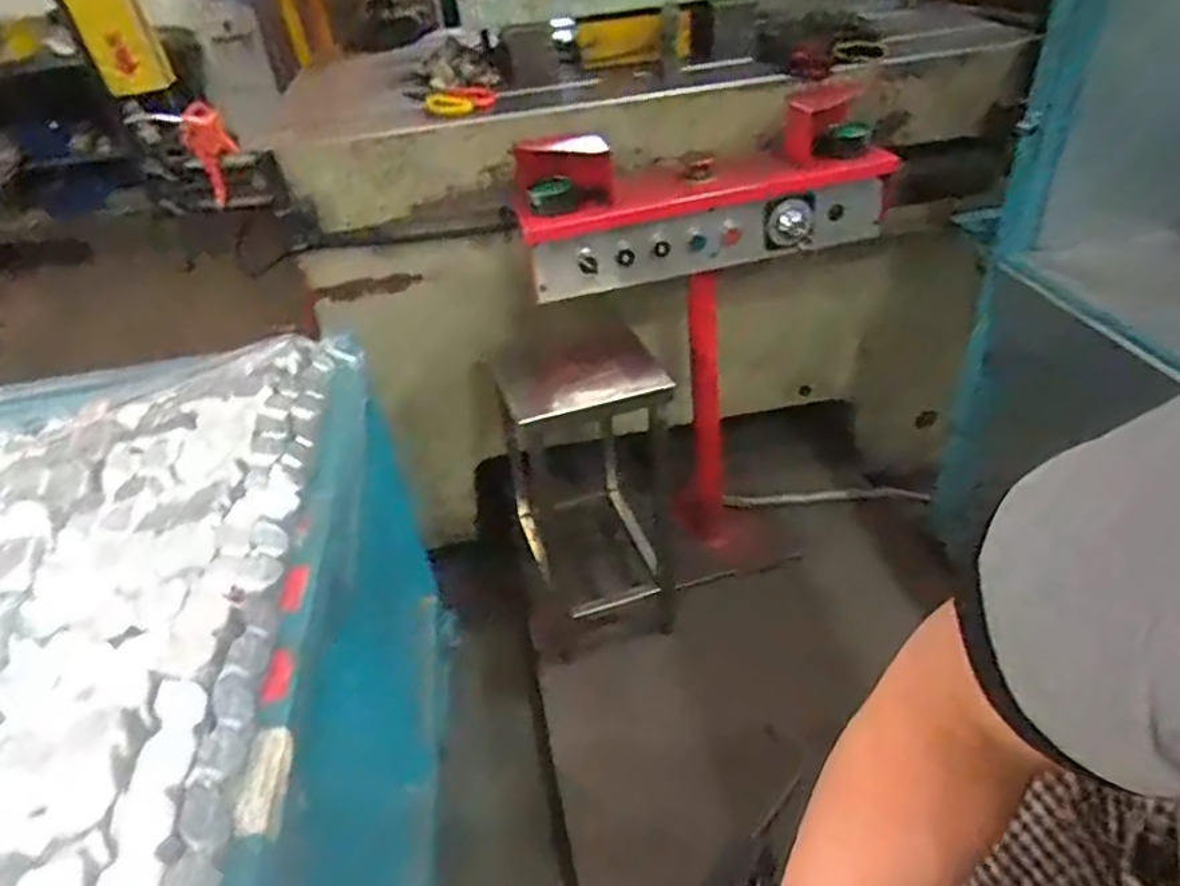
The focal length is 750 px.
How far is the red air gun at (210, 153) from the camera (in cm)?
107.4
